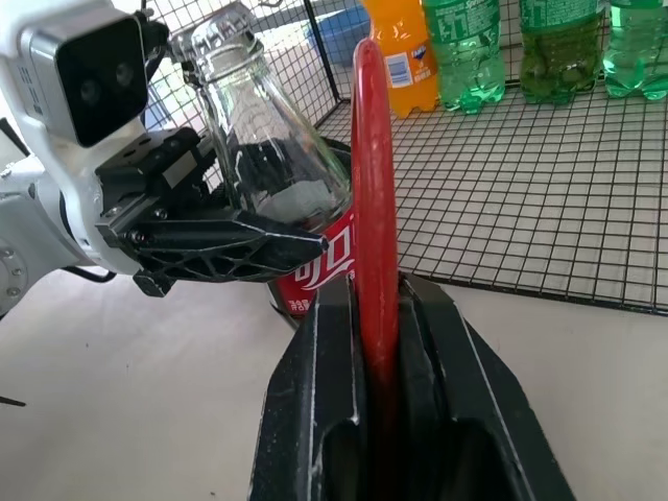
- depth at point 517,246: 9.8 inches
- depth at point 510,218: 10.5 inches
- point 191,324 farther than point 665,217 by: 3.0 inches
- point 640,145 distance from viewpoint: 10.9 inches
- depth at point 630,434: 6.2 inches
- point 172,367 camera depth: 10.8 inches
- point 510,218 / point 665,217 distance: 3.2 inches
